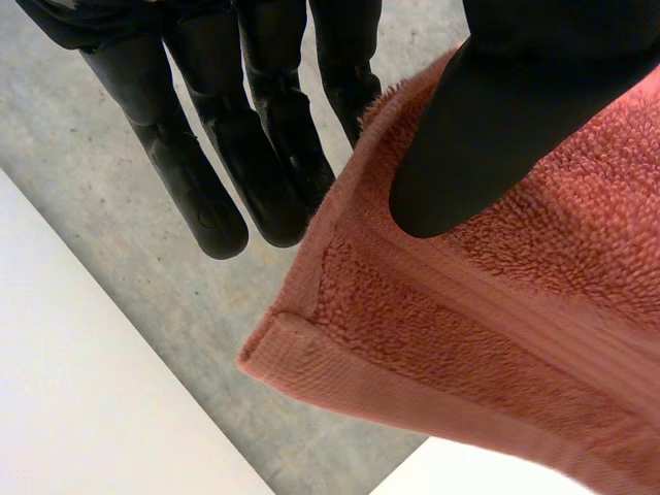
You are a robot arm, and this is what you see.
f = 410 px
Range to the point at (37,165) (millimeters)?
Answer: Around 741 mm.
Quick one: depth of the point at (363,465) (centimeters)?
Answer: 71.4 cm from the camera.
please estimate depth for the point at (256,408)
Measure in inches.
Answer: 28.3 in, roughly.
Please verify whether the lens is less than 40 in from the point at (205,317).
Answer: Yes
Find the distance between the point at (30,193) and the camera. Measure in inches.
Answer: The camera is 28.9 in from the point at (30,193).
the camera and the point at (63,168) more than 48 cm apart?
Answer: Yes
